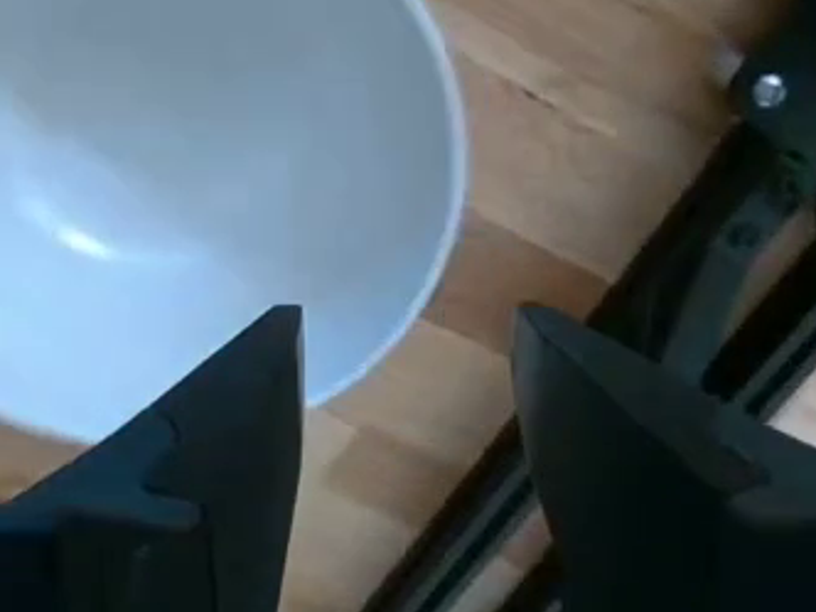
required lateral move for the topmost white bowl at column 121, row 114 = Left.
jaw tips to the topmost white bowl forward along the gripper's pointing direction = 0.138 metres.
